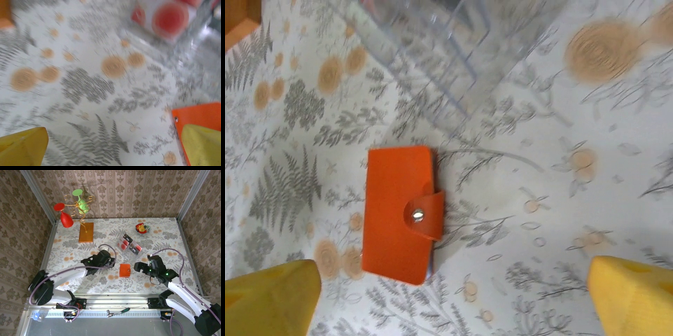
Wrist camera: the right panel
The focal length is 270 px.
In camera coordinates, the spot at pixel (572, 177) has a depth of 16 centimeters.
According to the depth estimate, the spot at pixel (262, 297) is 7 centimeters from the camera.
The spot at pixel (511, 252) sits 18 centimeters from the camera.
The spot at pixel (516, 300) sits 18 centimeters from the camera.
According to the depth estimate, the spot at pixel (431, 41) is 23 centimeters from the camera.
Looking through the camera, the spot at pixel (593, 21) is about 17 centimeters away.
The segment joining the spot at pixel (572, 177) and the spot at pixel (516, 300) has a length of 9 centimeters.
